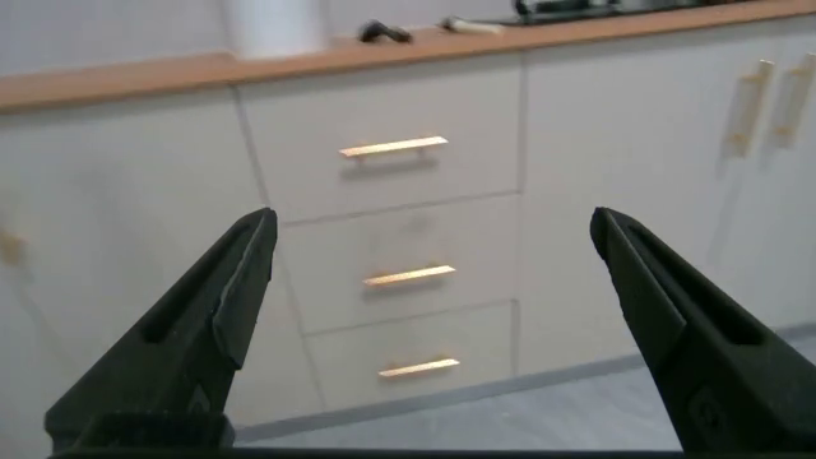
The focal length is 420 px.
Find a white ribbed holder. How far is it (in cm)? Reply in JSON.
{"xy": [276, 27], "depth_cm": 50.3}
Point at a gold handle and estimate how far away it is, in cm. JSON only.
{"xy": [431, 272], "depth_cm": 68.2}
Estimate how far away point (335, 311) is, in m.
0.695
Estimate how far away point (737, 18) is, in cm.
56.1
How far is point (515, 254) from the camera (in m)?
0.700
